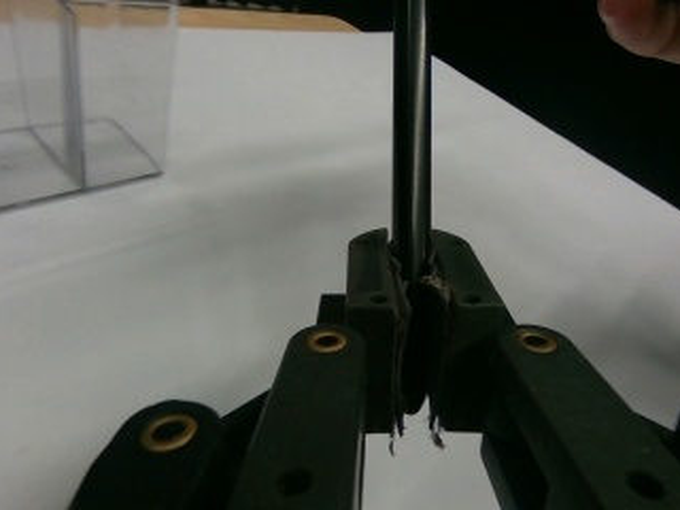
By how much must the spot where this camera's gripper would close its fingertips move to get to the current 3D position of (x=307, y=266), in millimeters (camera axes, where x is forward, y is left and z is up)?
(118, 31, 2)

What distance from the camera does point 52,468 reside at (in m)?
0.137

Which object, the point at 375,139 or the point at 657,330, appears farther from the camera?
the point at 375,139

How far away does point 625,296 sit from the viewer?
11.99 inches

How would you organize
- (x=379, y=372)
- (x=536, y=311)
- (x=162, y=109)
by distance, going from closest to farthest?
(x=379, y=372) → (x=162, y=109) → (x=536, y=311)

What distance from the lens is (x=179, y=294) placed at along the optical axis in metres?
0.196

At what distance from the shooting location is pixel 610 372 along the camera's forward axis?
0.243 m

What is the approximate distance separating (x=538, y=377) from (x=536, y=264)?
257 mm

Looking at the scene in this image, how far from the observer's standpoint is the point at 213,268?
8.32 inches

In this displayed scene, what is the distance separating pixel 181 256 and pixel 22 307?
0.204 ft

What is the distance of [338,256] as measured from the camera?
244 millimetres

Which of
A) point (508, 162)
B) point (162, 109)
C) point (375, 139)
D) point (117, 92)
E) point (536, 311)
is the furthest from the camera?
point (508, 162)

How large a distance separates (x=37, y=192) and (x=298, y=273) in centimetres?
11.8

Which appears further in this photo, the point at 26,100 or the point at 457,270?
the point at 26,100

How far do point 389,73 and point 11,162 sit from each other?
0.377 metres

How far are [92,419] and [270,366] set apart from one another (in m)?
0.062

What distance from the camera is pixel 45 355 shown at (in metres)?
0.161

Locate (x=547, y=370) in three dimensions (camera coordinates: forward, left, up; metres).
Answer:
(0.064, -0.030, -0.017)

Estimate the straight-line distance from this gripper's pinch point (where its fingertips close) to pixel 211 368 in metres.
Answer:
0.095

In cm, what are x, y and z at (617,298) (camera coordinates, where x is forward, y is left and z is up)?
(30.0, -18.6, -2.9)

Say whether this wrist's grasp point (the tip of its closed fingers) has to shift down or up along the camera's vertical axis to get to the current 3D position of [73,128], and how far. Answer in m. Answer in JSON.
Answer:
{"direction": "up", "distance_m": 0.060}

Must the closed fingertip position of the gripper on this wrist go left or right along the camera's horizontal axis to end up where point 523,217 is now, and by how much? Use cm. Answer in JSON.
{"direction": "right", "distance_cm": 12.3}

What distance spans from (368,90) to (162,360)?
0.332 meters

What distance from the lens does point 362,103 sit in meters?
0.401

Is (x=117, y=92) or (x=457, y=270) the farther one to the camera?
(x=117, y=92)

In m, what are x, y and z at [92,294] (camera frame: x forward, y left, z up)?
(0.183, 0.096, -0.015)

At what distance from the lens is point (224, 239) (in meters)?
0.228
